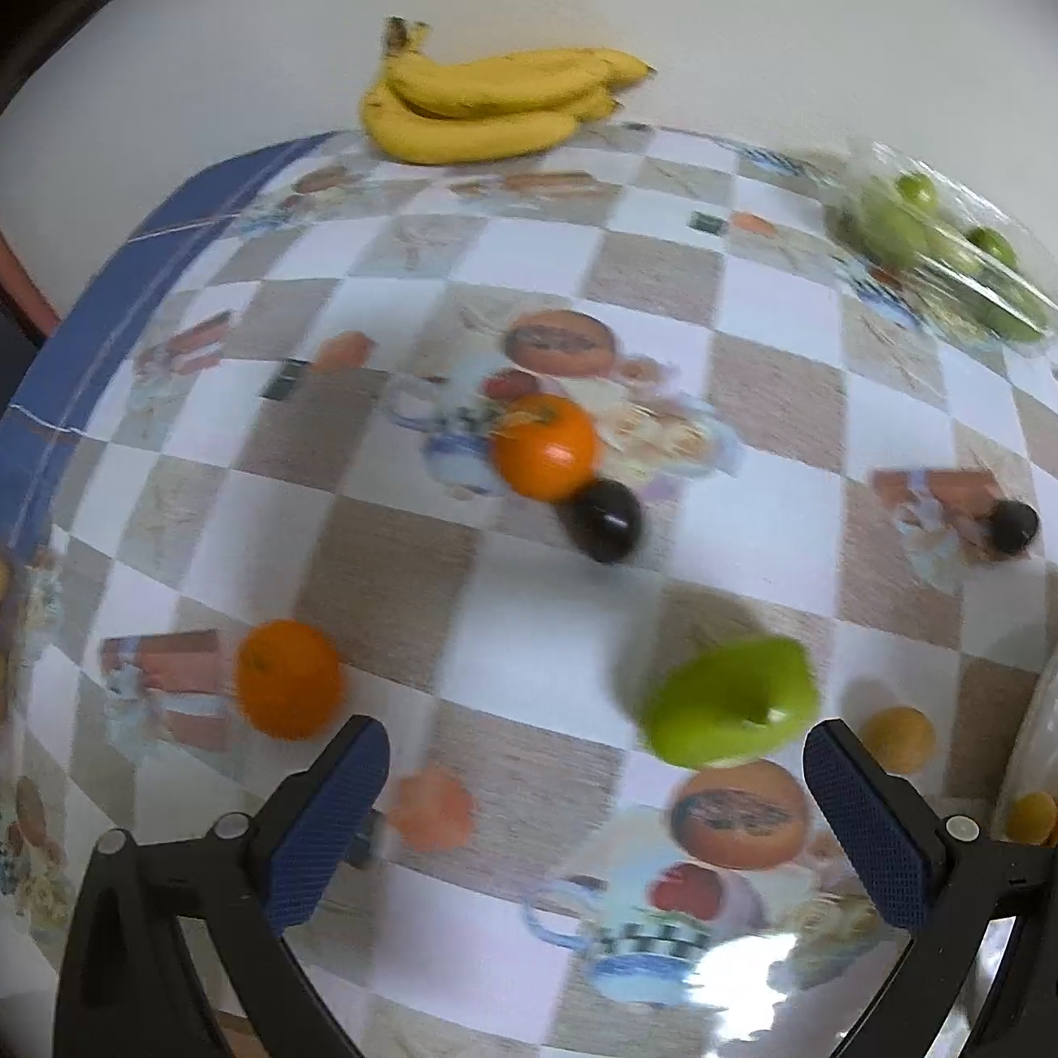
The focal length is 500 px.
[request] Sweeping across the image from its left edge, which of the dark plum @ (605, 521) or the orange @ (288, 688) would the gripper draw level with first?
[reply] The orange
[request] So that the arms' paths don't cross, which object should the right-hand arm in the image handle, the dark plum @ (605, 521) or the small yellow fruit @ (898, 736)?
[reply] The small yellow fruit
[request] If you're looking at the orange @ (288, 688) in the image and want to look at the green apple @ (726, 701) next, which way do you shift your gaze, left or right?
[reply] Right
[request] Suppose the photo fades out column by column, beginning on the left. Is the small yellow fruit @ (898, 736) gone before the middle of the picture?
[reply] No
